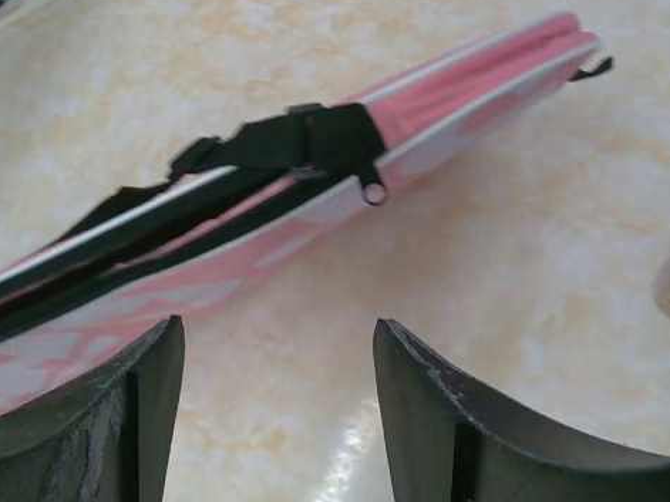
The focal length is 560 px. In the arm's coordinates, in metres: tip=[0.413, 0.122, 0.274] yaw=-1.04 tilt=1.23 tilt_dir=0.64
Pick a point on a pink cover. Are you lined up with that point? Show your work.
Pink cover: at (450, 100)
Where the gripper would land if it went straight down: (396, 406)
Error right in the picture ~ 0.051 m
Error up in the picture ~ 0.101 m
Picture right, in the arm's axes = (cos(yaw), sin(yaw)) = (cos(-1.04), sin(-1.04)) = (0.506, -0.862)
Picture up, in the arm's axes = (-sin(yaw), cos(yaw)) = (0.862, 0.506)
Move = error right * picture right + error up * picture up = 0.051 * (0.506, -0.862) + 0.101 * (0.862, 0.506) = (0.113, 0.007) m
Target = tip + move = (0.413, 0.122) + (0.113, 0.007) = (0.526, 0.129) m
Length of the move = sqrt(0.113**2 + 0.007**2) = 0.113 m
Lined up (within 0.02 m)? 0.113 >= 0.02, so no
